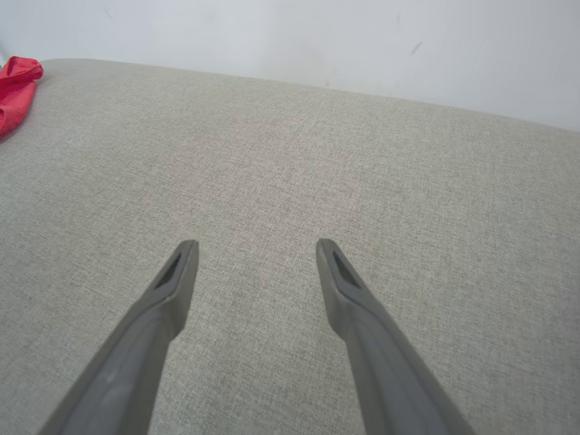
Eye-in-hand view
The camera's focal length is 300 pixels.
* **nearer item, the spot at pixel (146, 174) vs the spot at pixel (195, 369):** The spot at pixel (195, 369)
* **nearer item, the spot at pixel (129, 259) vs the spot at pixel (269, 167):** The spot at pixel (129, 259)
* **nearer item, the spot at pixel (400, 112) vs the spot at pixel (511, 324):** The spot at pixel (511, 324)
* **camera depth of the spot at pixel (261, 300):** 160mm
* **estimated 3D distance, the spot at pixel (195, 369) to the spot at pixel (261, 300):** 46mm
* **the spot at pixel (146, 174) / the spot at pixel (400, 112) distance:** 235mm
